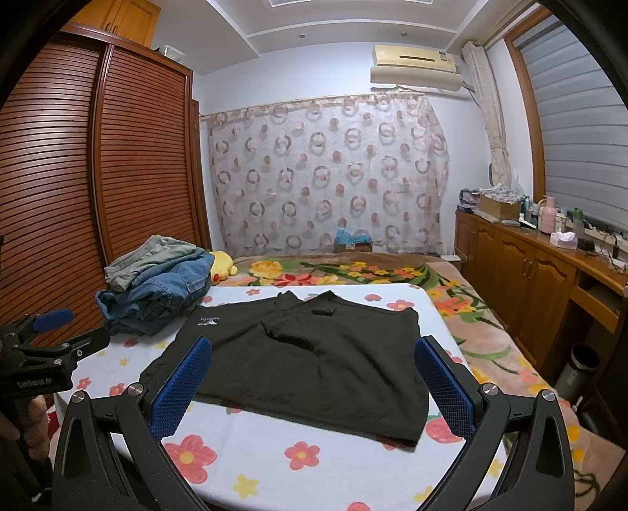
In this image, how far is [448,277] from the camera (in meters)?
1.19

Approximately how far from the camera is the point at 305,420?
22.8cm

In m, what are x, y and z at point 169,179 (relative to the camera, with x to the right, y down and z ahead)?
(-0.765, -0.484, 1.127)

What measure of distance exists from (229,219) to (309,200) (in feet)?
2.72

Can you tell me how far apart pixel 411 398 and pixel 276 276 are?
112.7cm

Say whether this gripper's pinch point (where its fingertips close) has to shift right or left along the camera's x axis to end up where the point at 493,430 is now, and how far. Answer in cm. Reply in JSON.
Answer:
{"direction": "right", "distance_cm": 5.1}

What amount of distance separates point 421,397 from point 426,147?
2.19 m

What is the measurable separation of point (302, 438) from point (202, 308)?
366 millimetres

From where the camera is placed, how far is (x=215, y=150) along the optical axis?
214.7 cm

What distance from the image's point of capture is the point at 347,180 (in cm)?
207.6

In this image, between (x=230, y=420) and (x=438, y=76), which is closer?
(x=230, y=420)

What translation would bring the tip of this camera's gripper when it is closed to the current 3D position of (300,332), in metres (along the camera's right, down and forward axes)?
(-0.018, 0.060, 0.242)

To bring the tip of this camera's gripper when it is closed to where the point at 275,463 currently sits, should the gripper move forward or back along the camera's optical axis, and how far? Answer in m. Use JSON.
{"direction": "forward", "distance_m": 0.048}

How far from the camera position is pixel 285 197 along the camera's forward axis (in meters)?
2.21

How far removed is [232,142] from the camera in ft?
6.88

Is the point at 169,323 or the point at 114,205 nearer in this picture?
the point at 169,323

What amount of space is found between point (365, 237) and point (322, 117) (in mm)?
1148

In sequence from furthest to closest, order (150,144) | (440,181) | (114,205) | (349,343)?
(440,181), (150,144), (114,205), (349,343)

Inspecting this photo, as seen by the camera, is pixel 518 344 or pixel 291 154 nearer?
pixel 518 344

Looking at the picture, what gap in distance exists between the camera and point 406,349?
0.32 meters

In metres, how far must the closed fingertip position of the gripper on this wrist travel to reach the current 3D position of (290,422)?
0.16

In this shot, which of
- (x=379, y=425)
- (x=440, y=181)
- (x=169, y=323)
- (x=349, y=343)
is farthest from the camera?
(x=440, y=181)

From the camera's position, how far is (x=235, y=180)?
222.4 centimetres

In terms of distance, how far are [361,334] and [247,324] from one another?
0.629ft

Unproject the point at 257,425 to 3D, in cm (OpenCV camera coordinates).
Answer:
(-5.7, 16.6, 22.3)

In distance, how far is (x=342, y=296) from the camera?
0.50 meters

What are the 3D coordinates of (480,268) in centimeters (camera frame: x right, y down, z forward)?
(130.6, -0.3, 160.7)
